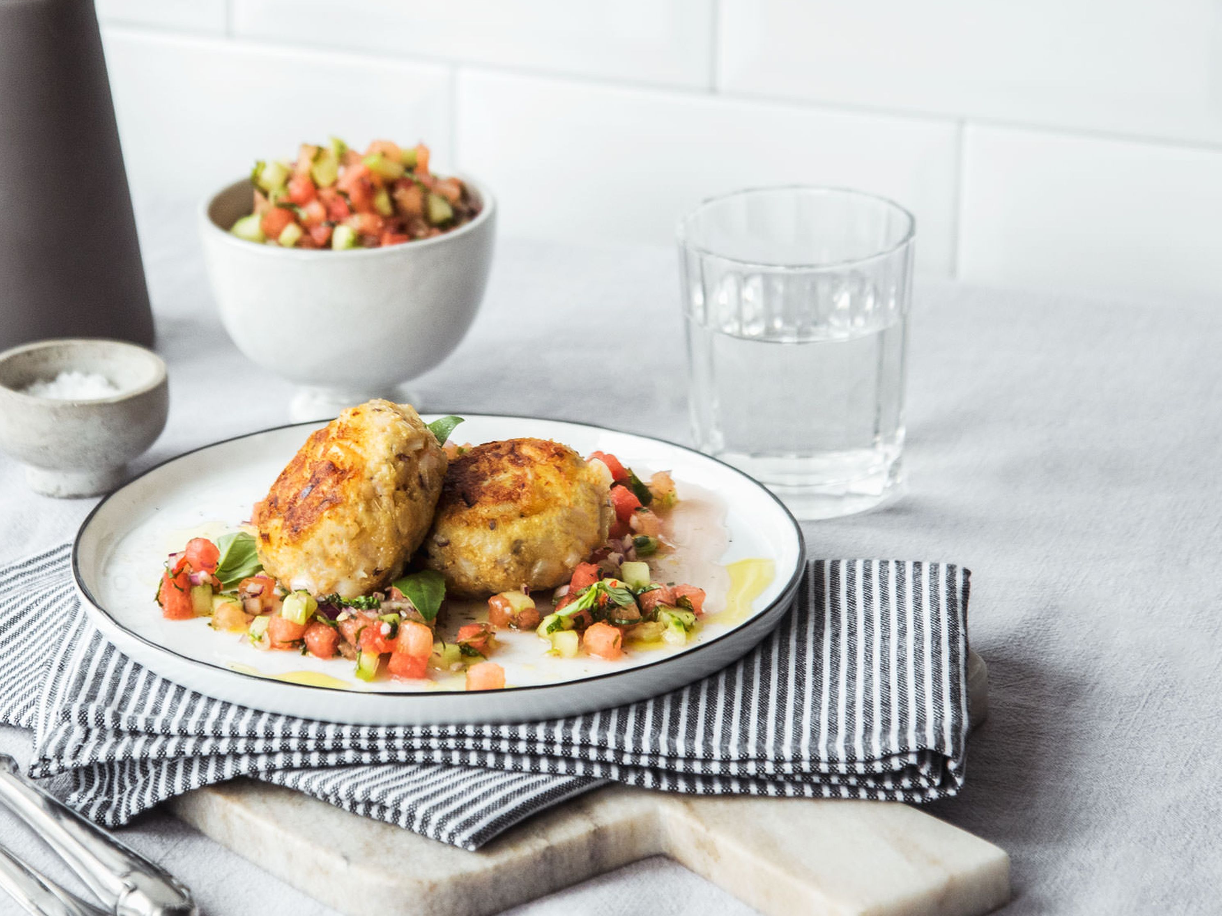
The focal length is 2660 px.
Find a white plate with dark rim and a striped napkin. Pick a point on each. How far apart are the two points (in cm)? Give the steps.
White plate with dark rim: at (331, 686), depth ≈ 79.4 cm
Striped napkin: at (457, 782), depth ≈ 77.3 cm
Offset across the image ≈ 4.6 cm
Depth offset = 79.4 - 77.3 = 2.1 cm
Straight-line distance = sqrt(offset across the image^2 + depth offset^2) = sqrt(4.6^2 + 2.1^2) = 5.1 cm
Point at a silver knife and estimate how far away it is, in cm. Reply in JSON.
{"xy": [35, 809], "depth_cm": 77.2}
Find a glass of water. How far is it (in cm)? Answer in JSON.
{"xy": [799, 341], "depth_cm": 96.3}
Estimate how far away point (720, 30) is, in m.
1.29
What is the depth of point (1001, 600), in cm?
91.1
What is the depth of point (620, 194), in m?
1.36
